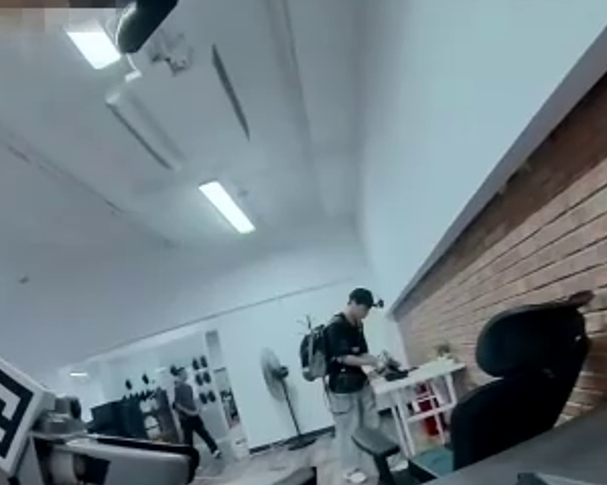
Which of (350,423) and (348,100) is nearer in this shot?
(350,423)

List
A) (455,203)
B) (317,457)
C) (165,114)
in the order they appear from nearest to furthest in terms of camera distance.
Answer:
1. (455,203)
2. (165,114)
3. (317,457)

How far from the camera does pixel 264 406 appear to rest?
3.973 meters

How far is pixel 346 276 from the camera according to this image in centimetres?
439.8

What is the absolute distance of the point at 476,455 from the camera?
46.2 cm

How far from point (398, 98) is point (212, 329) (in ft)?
12.874

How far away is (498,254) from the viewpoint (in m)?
1.057

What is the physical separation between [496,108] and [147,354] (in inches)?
188.19

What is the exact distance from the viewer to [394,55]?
1.505 metres

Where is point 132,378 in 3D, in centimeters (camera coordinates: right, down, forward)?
(-245.3, 168.8, 404.7)

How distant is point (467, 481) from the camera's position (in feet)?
1.129

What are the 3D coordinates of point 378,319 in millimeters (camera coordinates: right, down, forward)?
(997, 1039, 4077)

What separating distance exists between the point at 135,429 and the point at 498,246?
4.166 meters

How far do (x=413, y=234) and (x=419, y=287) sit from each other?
803mm

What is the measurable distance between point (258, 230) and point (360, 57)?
3.030m

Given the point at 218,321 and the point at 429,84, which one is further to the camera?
the point at 218,321

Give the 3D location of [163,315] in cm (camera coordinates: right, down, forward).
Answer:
(-206.7, 96.0, 454.9)

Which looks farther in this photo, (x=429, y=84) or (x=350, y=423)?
(x=350, y=423)

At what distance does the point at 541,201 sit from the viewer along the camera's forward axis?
755mm

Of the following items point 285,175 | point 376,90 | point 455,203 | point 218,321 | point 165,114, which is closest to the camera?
point 455,203

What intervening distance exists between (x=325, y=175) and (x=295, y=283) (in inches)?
61.60

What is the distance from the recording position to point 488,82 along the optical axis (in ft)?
2.442

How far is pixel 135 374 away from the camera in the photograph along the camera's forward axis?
160.29 inches
